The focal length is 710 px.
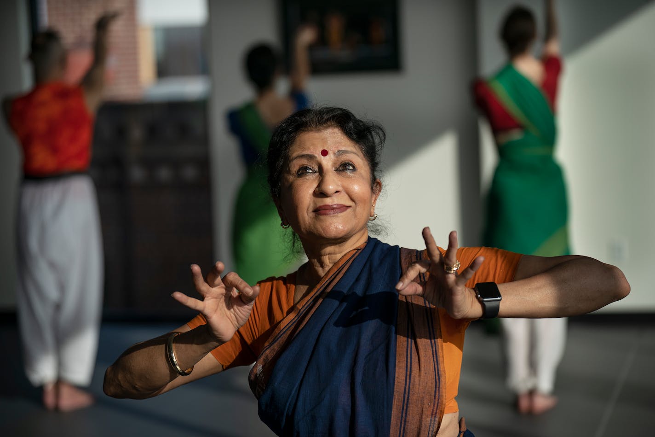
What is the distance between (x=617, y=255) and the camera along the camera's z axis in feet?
16.0

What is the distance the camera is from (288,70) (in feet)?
17.6

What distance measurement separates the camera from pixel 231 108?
536cm

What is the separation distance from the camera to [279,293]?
162 centimetres

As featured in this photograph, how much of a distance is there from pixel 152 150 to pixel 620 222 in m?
3.66

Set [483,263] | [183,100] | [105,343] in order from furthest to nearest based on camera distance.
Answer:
1. [183,100]
2. [105,343]
3. [483,263]

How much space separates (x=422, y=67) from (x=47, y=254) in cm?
288

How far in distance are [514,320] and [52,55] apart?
2.71m

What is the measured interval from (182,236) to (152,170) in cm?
62

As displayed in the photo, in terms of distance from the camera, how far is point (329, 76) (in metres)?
5.28

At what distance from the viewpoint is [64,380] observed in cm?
369

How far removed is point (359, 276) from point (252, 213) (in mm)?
2204

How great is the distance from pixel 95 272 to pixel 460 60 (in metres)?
2.92

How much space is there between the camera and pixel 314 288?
1.52 metres

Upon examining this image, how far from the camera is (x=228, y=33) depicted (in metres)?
5.34

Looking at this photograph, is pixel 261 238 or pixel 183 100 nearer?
pixel 261 238

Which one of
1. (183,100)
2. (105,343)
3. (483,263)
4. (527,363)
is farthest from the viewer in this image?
(183,100)

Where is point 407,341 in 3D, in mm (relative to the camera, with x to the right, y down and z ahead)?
(153, 235, 1363)

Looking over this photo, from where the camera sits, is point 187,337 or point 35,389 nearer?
point 187,337

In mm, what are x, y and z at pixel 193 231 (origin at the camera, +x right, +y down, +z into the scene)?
(-1151, 115, 6121)

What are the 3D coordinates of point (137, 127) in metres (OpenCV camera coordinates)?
(-1.58, -0.76, 5.95)

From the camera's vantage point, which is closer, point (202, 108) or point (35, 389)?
point (35, 389)

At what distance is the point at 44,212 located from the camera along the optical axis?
3.73 metres
